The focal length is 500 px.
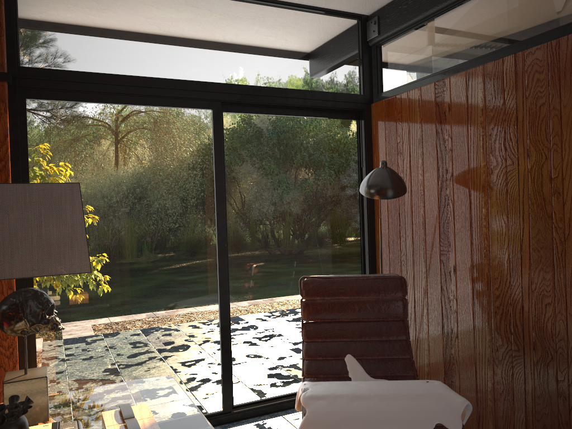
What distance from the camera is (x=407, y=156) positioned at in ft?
10.1

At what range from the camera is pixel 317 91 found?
3233 mm

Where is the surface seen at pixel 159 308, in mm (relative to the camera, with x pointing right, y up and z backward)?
(-715, -529, -2798)

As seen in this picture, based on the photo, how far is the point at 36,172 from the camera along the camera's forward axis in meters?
2.53

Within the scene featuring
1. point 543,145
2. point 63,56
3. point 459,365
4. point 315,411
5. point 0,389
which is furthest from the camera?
point 459,365

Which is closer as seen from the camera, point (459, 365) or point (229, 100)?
point (459, 365)

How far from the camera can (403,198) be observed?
10.3ft

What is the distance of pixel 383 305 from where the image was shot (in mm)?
2680

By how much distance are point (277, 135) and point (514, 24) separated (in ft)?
4.77

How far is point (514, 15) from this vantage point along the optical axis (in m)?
2.40

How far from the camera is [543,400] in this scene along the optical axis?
2.29 metres

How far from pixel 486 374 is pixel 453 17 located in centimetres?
194

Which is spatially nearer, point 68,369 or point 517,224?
point 517,224

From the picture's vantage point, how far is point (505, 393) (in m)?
2.48

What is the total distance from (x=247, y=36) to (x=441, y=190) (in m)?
1.49

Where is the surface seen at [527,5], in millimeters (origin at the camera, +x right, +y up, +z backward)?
(1137, 985, -2332)

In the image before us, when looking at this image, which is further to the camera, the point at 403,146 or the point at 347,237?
the point at 347,237

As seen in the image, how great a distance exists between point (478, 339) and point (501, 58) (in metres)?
1.44

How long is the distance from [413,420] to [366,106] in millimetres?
2190

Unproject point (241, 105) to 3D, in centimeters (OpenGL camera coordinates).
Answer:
(-27, 67, -306)

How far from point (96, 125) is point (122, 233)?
60 cm

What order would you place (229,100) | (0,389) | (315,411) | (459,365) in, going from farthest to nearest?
(229,100) → (459,365) → (0,389) → (315,411)

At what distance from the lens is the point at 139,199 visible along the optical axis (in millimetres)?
2754
